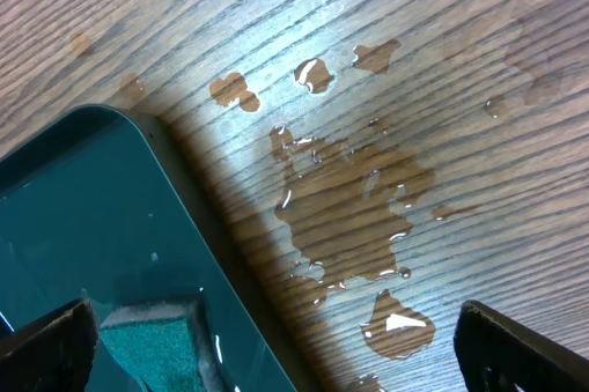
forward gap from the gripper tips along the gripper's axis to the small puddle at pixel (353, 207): 4.0 in
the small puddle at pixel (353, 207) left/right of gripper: Right
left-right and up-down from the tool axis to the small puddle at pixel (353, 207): 1.6 in to the right; 0.9 in down
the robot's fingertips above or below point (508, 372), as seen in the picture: Above
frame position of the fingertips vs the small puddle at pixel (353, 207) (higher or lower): Lower
